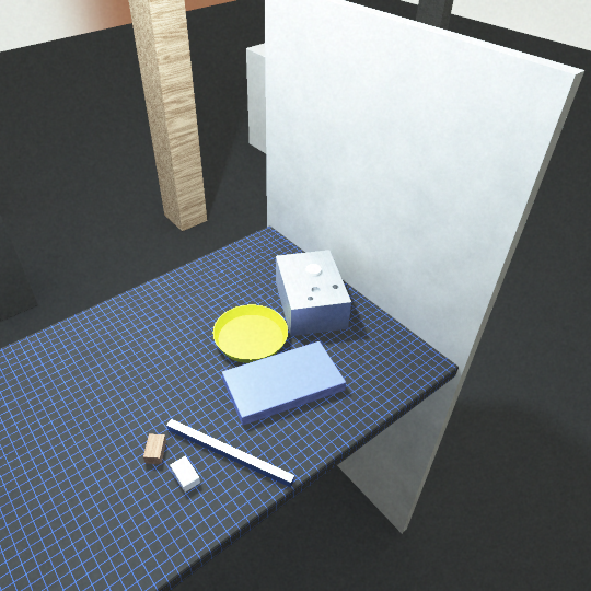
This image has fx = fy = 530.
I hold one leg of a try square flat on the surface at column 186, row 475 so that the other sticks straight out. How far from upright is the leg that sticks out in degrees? 1 deg
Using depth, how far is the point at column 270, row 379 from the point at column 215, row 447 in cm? 15.6 cm
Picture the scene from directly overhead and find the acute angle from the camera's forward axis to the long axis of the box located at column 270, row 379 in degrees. 64 deg
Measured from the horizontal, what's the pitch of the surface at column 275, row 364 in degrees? 0 deg
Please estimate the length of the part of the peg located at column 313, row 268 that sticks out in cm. 0.6 cm
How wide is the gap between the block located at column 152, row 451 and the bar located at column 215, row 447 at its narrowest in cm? 1.8 cm
